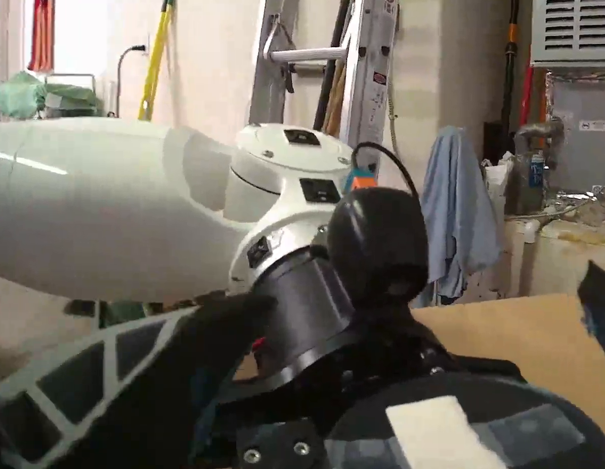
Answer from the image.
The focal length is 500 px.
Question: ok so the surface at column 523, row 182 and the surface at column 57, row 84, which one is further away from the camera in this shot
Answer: the surface at column 57, row 84

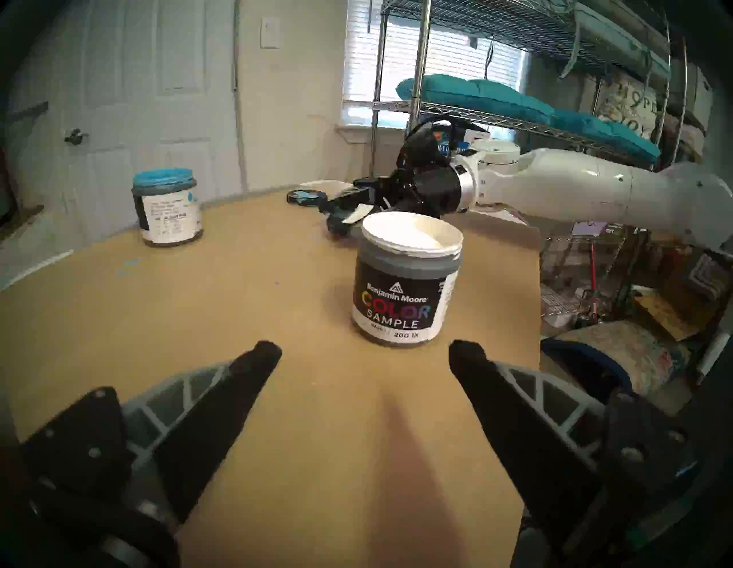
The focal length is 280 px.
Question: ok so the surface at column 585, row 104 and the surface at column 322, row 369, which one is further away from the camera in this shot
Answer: the surface at column 585, row 104

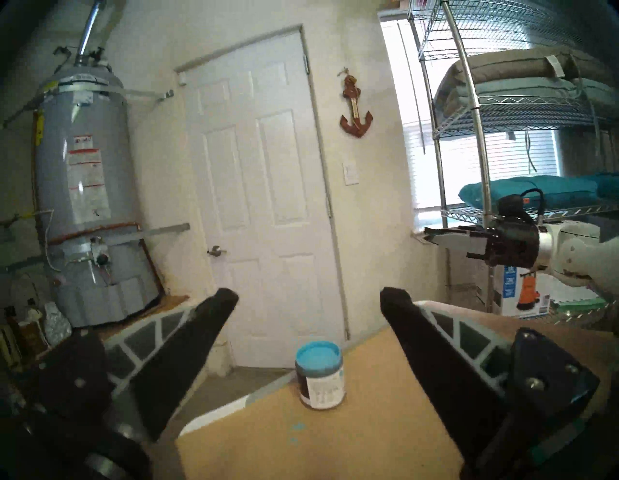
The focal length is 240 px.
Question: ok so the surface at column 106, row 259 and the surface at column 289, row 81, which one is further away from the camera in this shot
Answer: the surface at column 289, row 81

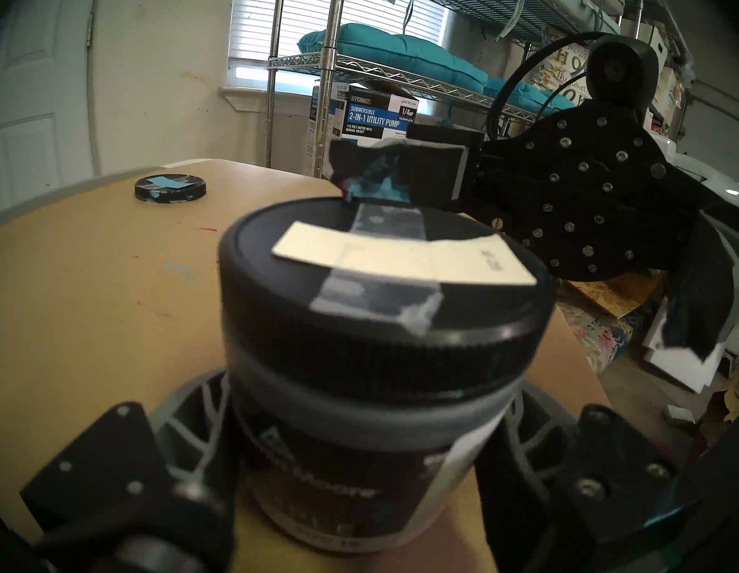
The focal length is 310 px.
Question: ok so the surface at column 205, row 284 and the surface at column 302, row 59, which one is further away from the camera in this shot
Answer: the surface at column 302, row 59

